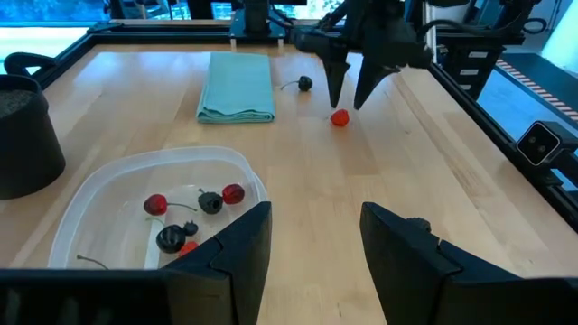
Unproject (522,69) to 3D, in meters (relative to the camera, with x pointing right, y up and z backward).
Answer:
(2.155, 0.906, -2.699)

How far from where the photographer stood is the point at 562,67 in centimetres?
272.5

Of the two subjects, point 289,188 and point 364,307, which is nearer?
point 364,307

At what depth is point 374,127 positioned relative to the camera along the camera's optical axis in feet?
1.444

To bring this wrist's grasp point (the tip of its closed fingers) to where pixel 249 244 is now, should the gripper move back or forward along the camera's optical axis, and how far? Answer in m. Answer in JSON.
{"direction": "back", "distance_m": 0.036}

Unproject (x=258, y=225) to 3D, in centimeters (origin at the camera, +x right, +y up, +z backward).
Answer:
(-1.0, -1.7, -8.5)

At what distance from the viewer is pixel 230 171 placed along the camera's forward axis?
33.6 cm

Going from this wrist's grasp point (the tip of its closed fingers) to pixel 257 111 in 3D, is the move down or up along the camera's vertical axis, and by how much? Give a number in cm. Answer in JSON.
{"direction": "up", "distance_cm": 10.0}

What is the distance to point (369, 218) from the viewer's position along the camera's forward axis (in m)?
0.096

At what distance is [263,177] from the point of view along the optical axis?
1.160ft

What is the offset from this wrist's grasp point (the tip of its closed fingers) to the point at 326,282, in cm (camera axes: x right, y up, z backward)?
(2.1, -8.4, -14.8)

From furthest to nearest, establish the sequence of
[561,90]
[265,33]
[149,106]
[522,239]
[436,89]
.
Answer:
[561,90] > [265,33] > [436,89] > [149,106] > [522,239]

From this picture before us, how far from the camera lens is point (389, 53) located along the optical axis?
0.322 meters

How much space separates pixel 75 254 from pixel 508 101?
2775 millimetres

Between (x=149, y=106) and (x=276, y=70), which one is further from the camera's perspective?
(x=276, y=70)

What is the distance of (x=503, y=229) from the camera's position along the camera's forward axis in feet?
1.011

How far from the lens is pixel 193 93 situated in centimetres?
49.8

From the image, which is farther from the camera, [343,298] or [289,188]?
[289,188]

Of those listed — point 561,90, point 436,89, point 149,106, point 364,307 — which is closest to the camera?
point 364,307

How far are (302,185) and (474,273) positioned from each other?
288mm

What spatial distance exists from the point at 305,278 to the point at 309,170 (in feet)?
0.472

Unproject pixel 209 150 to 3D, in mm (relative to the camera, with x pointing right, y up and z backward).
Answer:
(-90, 17, -322)

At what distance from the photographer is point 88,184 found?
0.284m

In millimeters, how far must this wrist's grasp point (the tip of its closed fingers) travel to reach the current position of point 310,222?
201

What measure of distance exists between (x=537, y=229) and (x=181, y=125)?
0.461 metres

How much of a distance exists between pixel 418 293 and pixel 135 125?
0.450m

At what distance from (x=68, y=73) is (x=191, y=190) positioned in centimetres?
41.6
